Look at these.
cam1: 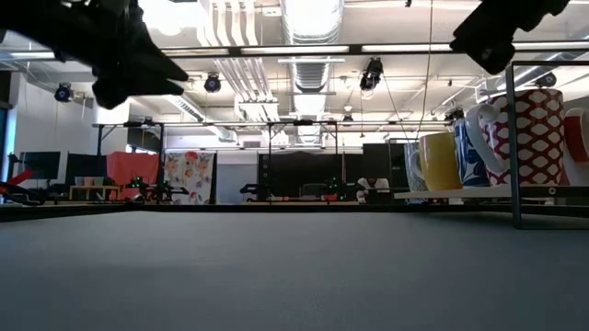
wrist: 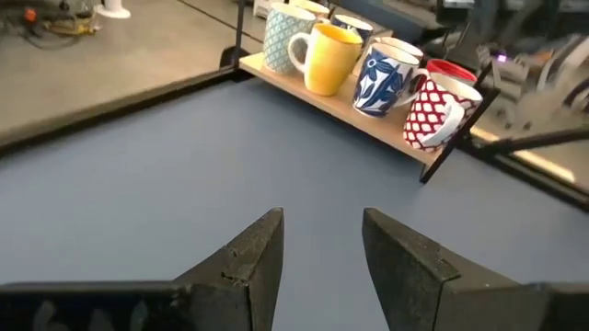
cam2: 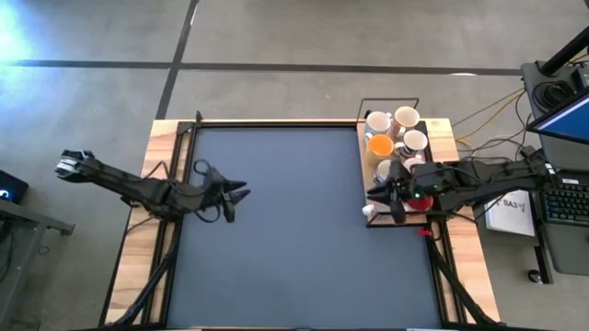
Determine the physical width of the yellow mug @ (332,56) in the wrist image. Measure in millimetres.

about 117 mm

